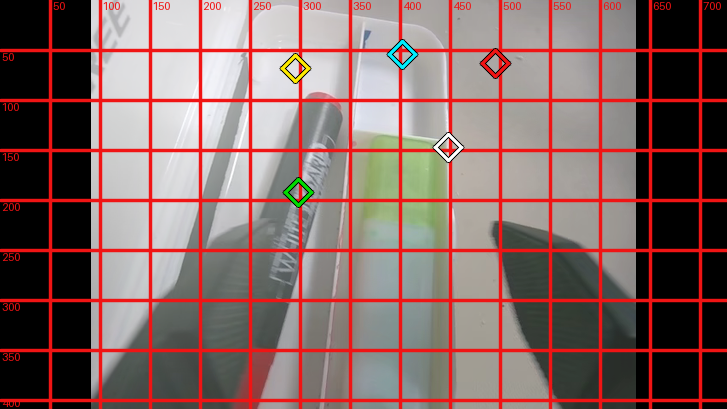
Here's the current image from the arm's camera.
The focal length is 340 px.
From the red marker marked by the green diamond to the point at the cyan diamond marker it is 8.8 cm.
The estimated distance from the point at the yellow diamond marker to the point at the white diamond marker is 7.8 cm.
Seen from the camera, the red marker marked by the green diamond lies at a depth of 11.7 cm.
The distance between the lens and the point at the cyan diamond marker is 15.7 cm.
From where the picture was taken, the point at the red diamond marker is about 16.2 cm away.
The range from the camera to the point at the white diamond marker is 13.0 cm.
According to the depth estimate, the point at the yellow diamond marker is 15.1 cm from the camera.
